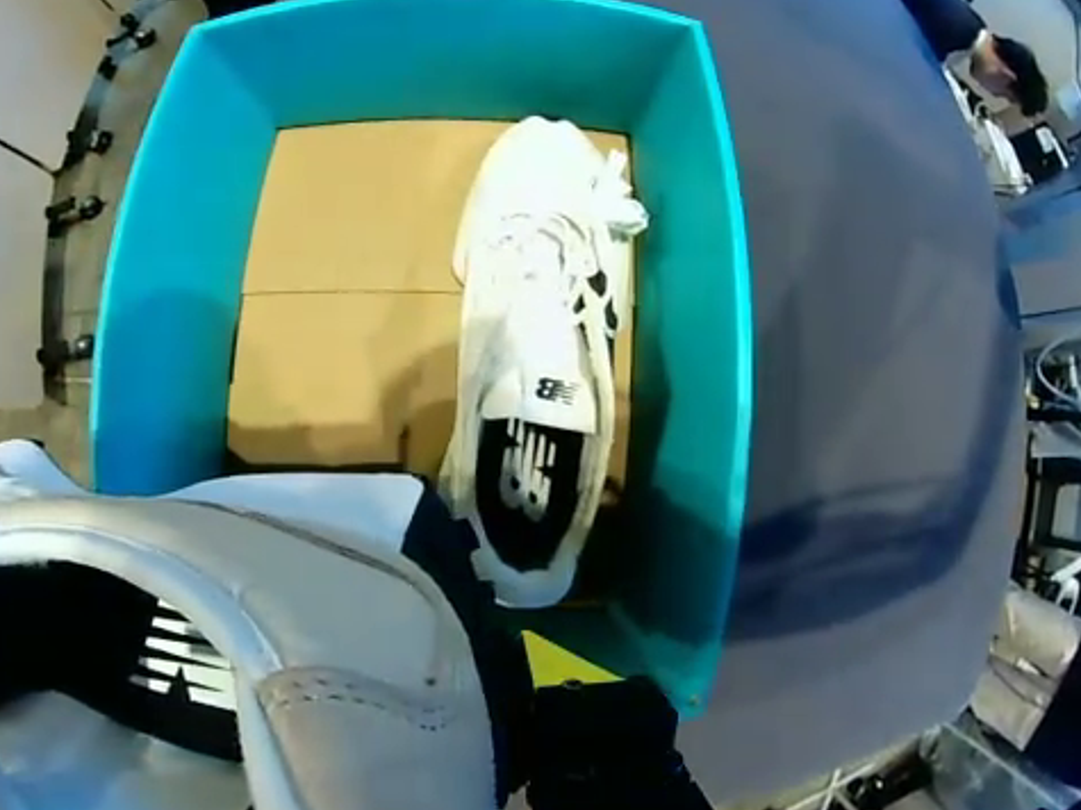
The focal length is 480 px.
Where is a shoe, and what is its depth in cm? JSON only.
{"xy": [554, 217], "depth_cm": 22.9}
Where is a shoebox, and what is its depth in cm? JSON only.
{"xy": [281, 326], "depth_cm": 30.8}
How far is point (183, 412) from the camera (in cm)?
25.2
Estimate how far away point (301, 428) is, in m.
0.311
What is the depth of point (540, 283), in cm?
22.0
